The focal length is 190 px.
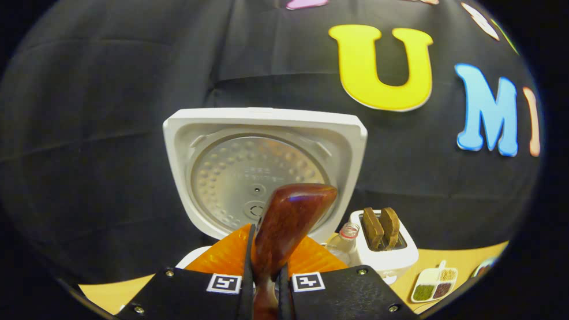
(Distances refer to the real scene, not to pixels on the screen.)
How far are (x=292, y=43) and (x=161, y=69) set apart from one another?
50.8 cm

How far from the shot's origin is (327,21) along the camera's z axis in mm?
451

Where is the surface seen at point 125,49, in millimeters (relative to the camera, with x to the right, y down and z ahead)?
(-572, -450, 369)

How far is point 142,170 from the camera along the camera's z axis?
0.596 metres

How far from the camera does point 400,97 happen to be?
0.416 meters

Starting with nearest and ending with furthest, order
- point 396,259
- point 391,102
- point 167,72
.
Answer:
point 396,259 < point 391,102 < point 167,72

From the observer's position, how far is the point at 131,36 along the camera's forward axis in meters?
0.360

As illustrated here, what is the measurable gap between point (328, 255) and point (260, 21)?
828 mm

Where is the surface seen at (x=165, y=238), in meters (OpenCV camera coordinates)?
(-0.599, 0.487, 0.752)

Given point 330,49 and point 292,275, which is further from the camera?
point 330,49

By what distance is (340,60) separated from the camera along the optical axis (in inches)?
18.47

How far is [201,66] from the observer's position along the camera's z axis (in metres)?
0.630

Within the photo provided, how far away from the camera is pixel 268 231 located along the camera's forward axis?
0.245 ft

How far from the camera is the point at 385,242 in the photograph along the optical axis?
0.266m

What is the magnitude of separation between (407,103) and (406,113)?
33mm

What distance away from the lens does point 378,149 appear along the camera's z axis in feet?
1.580

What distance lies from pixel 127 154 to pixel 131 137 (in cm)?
7.8

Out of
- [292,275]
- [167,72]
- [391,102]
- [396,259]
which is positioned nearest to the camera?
[292,275]

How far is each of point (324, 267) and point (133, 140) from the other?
0.758 meters

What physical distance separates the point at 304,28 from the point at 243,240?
27.32 inches

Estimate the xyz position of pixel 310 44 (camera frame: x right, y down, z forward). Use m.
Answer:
(0.098, -0.422, 0.500)

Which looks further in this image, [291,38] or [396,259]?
[291,38]
